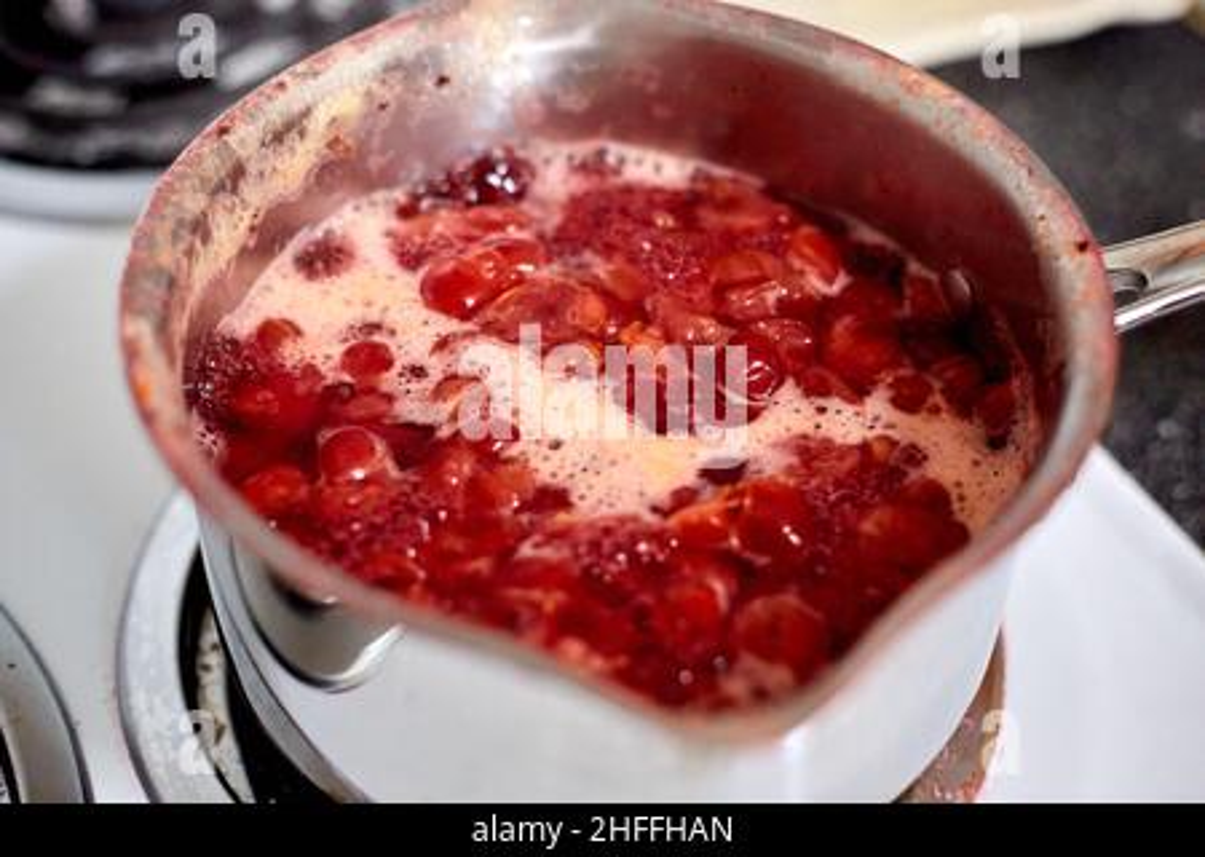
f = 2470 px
I'd like the distance from the camera to the boiling cherry compote. (Unit: metres) Number only.

0.432

Straight-line distance, the stove burner at [250, 753] to the boiling cherry compote at [644, 499], in metres? Number only.

0.089

What is the depth value of pixel [116, 622], in metres? Number only.

0.469

Work out how far pixel [528, 357] is from pixel [330, 411]. (Unit: metres) Number only.

0.038

i need the depth for the stove burner at [250, 753]
(Unit: metres) Number only.

0.454

How far from the camera would you say pixel [330, 411] is, in metres? Number only.

0.449

how far away is pixel [1200, 708] from the camera in this shot
(Unit: metres) Number only.

0.464

